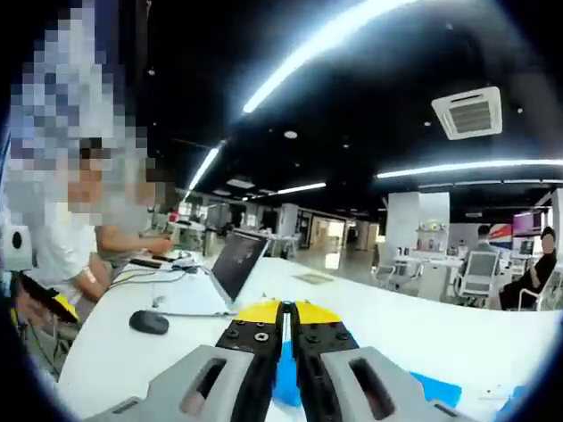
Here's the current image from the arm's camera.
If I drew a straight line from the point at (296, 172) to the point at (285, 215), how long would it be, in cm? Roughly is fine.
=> About 112 cm.
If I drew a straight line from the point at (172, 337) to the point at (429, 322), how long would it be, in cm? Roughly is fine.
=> About 74 cm.
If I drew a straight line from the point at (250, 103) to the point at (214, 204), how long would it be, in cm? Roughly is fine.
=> About 327 cm.
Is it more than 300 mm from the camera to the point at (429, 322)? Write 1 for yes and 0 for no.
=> 1
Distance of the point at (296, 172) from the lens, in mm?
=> About 4517 mm.
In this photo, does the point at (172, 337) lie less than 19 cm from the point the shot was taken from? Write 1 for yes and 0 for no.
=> 0
